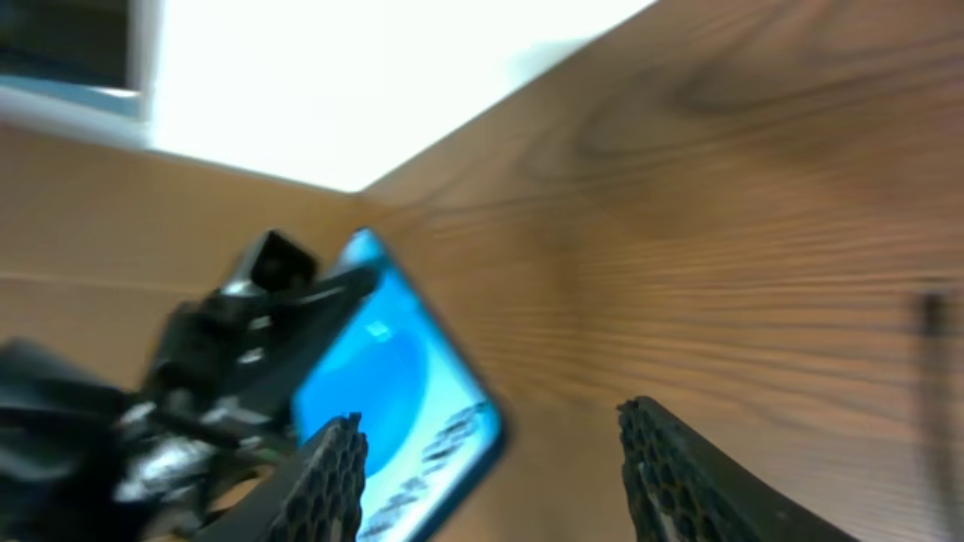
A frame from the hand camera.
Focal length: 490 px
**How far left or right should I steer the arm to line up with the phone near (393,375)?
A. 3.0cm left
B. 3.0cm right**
A.

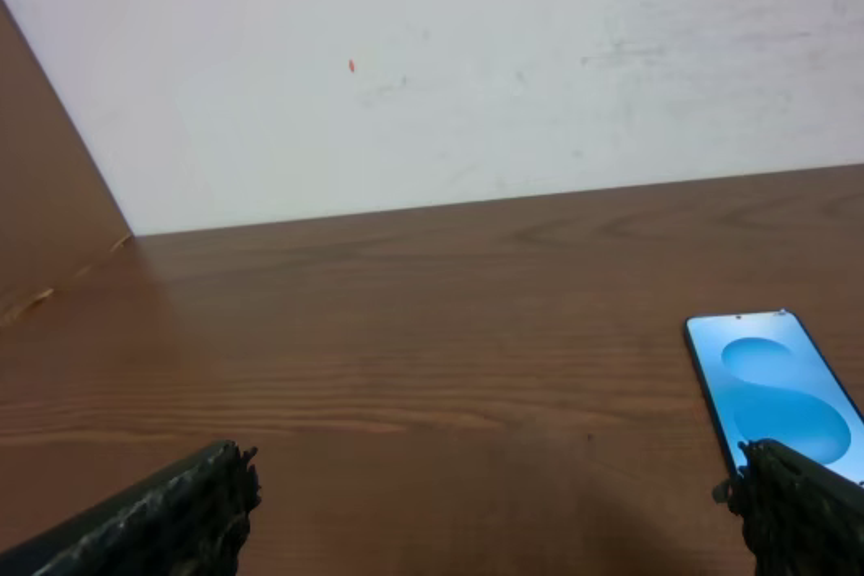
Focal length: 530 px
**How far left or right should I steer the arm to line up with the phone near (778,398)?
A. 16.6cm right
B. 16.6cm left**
A.

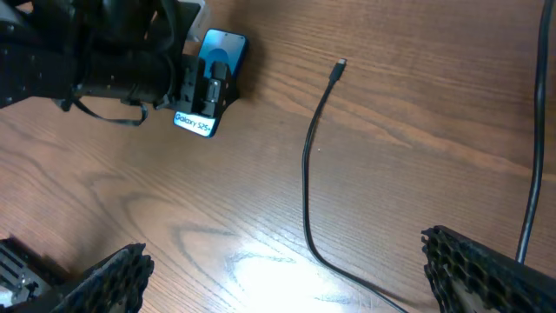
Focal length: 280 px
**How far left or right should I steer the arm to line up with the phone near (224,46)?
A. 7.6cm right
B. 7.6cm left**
B.

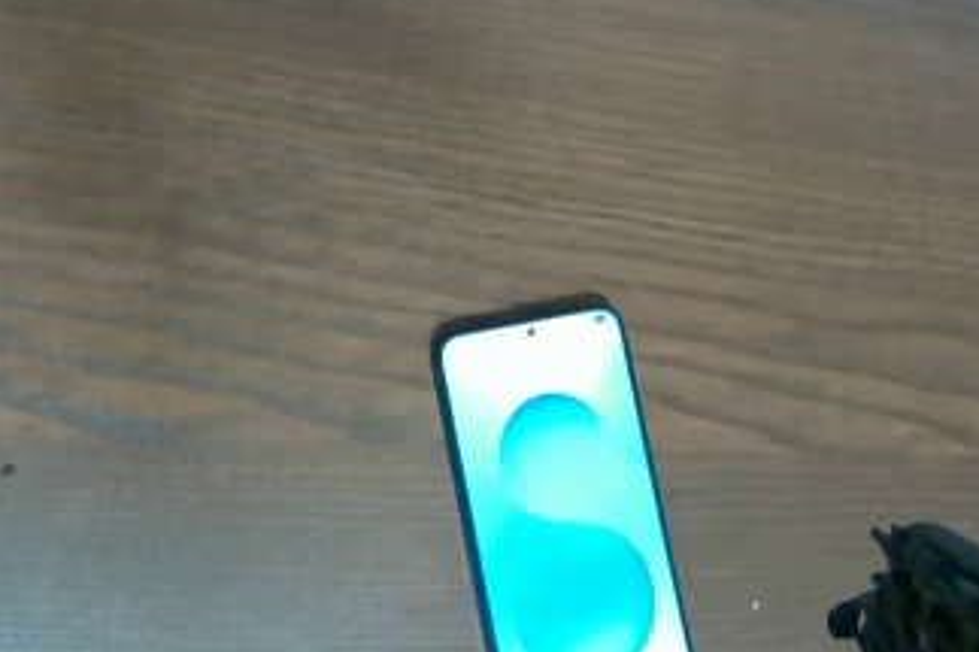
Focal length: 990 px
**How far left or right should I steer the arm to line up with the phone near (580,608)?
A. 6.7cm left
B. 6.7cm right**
B.

